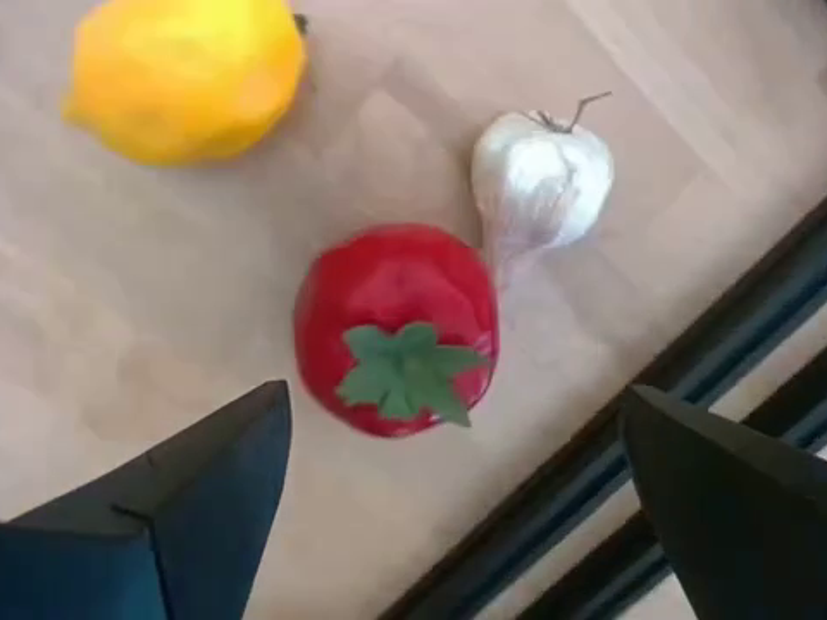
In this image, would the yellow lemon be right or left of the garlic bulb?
Left.
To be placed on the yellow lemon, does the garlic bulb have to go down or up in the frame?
Up.
